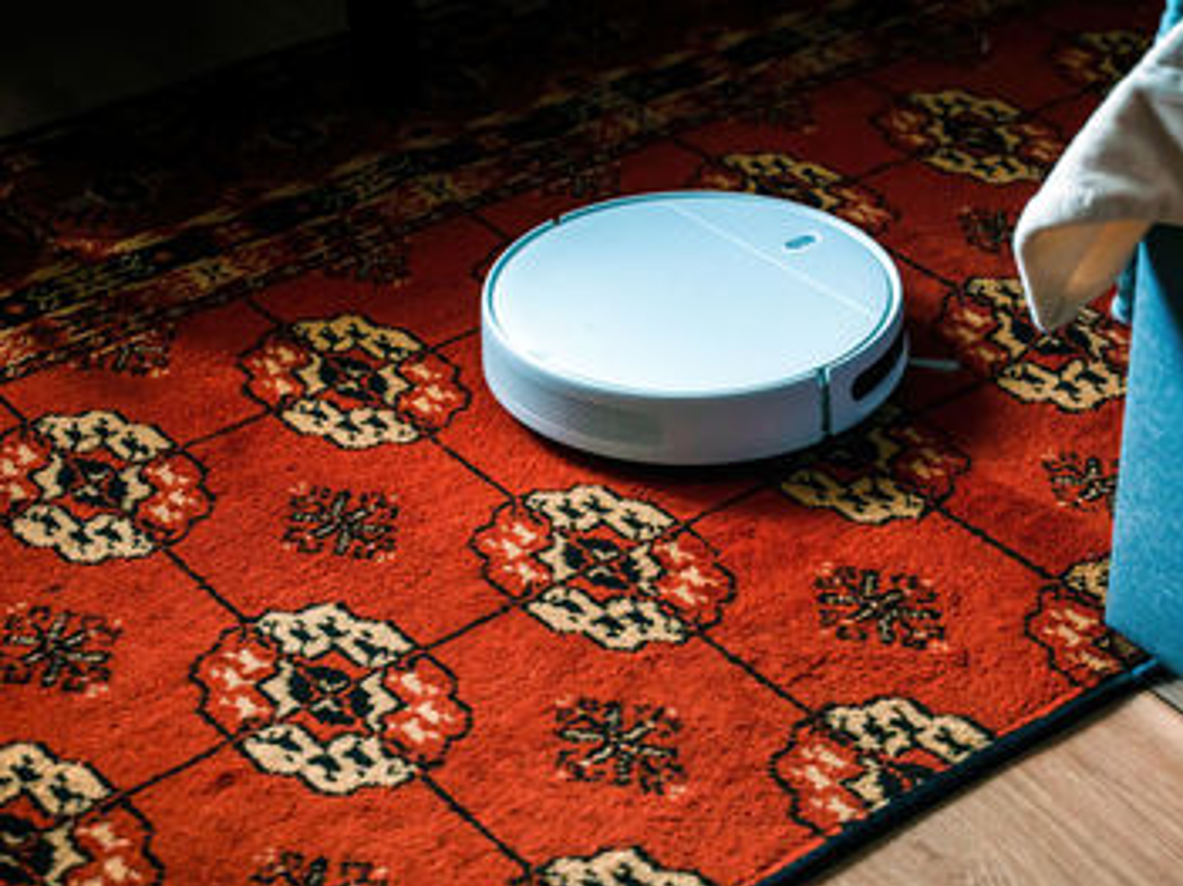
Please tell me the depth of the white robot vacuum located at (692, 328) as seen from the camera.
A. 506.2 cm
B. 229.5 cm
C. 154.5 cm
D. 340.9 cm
B

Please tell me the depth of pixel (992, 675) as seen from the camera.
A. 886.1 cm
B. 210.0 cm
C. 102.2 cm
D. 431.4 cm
B

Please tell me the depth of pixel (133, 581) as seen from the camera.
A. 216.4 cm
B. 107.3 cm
A

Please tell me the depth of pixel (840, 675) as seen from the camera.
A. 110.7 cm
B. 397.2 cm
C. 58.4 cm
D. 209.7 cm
D

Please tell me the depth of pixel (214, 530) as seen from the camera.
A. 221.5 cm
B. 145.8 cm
A

